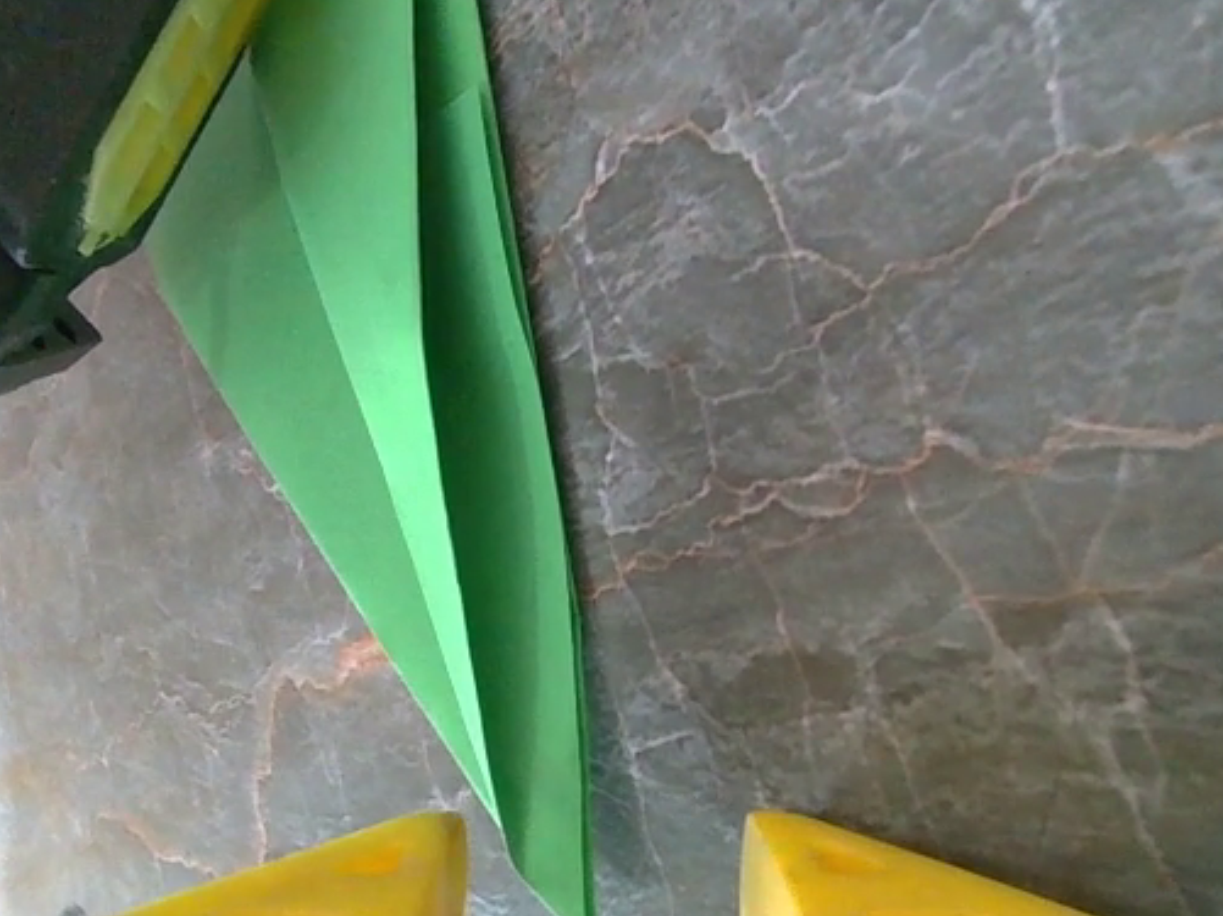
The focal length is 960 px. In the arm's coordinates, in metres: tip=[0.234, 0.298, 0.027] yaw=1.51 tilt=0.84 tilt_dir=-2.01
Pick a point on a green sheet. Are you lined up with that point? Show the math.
Green sheet: pixel (330, 243)
Spot straight below the gripper: (683, 816)
Offset right in the image ≈ -0.056 m
Offset up in the image ≈ 0.062 m
Image right, in the arm's axes = (cos(yaw), sin(yaw)) = (cos(1.51), sin(1.51)) = (0.061, 0.998)
Image up, in the arm's axes = (-sin(yaw), cos(yaw)) = (-0.998, 0.061)
Move = offset right · image right + offset up · image up = -0.056 · (0.061, 0.998) + 0.062 · (-0.998, 0.061) = (-0.065, -0.052) m
Goal = tip + move = (0.234, 0.298) + (-0.065, -0.052) = (0.169, 0.246) m
Distance to move = √((-0.065)² + (-0.052)²) = 0.083 m
Lined up (within 0.02 m)? 0.083 ≥ 0.02, so no
